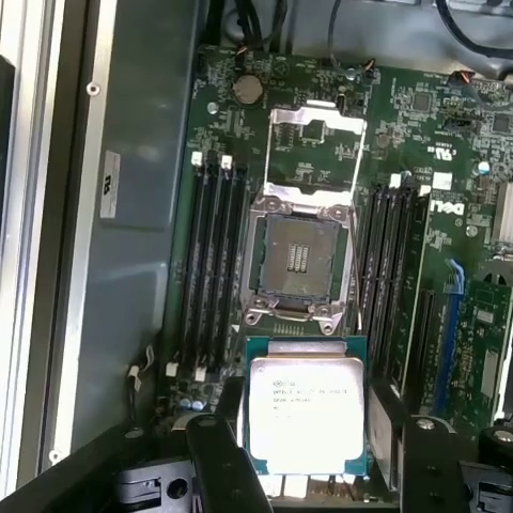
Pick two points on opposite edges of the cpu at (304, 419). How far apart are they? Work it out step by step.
Real span ≈ 5.0 cm
Edge pixels: (304, 473), (305, 337)
Span in the image = √((305 − 304)² + (473 − 337)²) = 136 px
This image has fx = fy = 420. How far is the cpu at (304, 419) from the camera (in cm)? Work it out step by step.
Depth = focal length × real span / span in the image = 420 × 5.0 / 136 = 15.4 cm
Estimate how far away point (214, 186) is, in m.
0.298
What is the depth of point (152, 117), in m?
0.232
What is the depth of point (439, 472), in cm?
8.6
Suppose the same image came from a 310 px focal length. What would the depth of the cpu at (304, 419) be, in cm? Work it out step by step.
Depth = focal length × real span / span in the image = 310 × 5.0 / 136 = 11.4 cm
